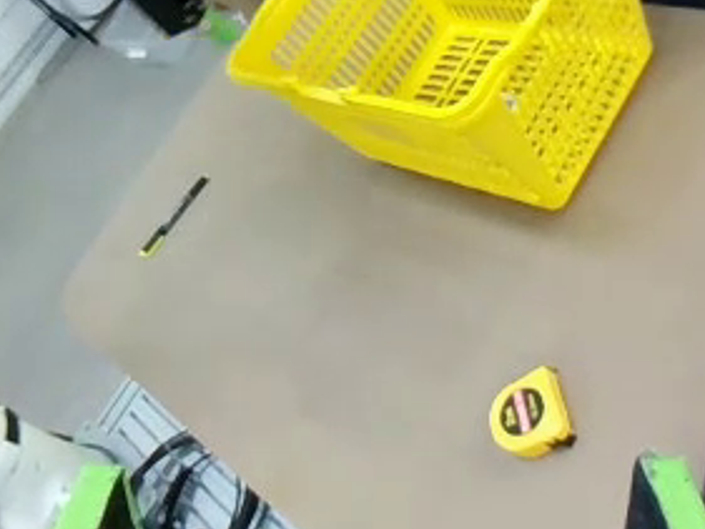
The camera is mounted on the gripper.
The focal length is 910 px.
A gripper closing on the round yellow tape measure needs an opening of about 2.4 inches.
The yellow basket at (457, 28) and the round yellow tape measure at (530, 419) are 19.2 inches apart.
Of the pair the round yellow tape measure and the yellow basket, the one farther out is the yellow basket.
